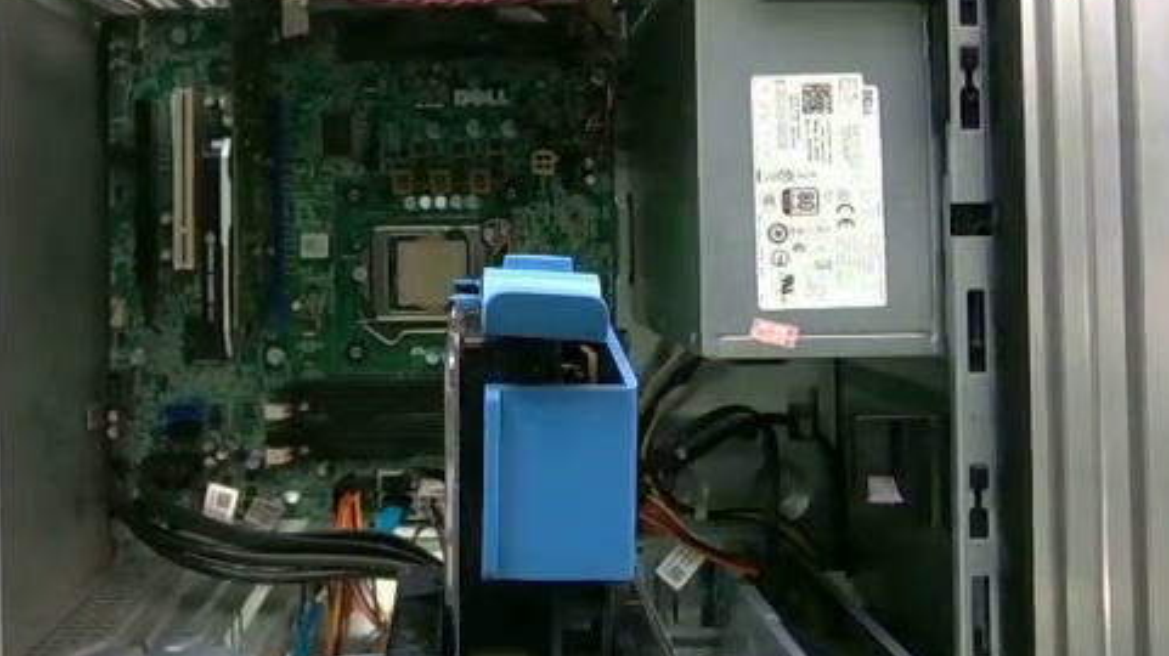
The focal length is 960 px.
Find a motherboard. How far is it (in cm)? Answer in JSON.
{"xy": [309, 181], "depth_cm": 46.1}
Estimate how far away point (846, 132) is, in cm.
31.8
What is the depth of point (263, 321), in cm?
43.6
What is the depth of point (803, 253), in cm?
31.7
